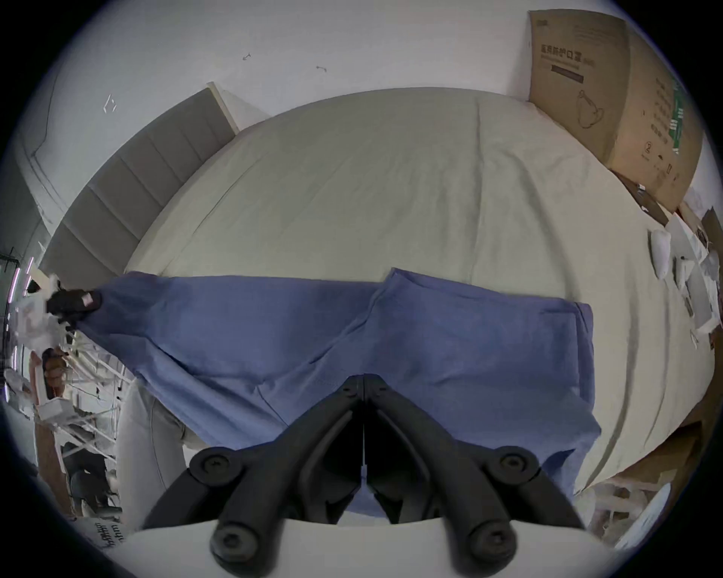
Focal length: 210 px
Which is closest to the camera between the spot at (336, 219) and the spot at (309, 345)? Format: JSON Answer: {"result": "spot at (309, 345)"}
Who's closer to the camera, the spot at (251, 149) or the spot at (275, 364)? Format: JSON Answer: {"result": "spot at (275, 364)"}
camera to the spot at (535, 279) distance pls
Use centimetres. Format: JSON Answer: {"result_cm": 16.1}
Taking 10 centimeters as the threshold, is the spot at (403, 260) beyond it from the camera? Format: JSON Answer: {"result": true}
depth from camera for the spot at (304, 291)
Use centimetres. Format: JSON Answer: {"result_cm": 21.0}
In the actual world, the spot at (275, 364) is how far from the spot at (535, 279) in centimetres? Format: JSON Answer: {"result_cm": 25.8}
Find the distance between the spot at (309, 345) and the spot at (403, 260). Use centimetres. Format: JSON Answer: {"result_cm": 11.7}
